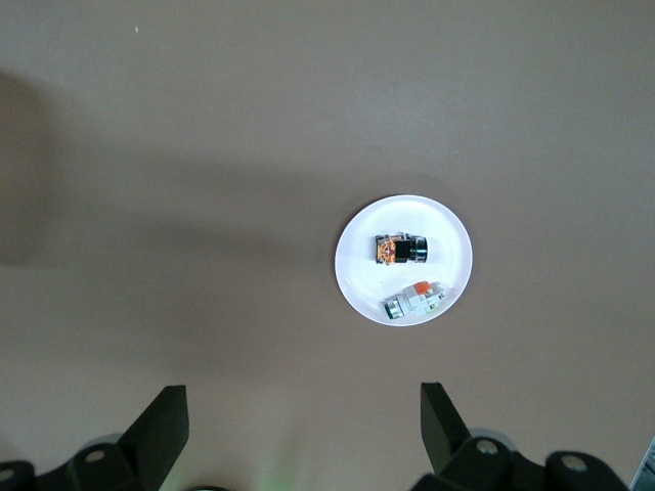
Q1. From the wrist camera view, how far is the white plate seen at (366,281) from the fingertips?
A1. 0.395 metres

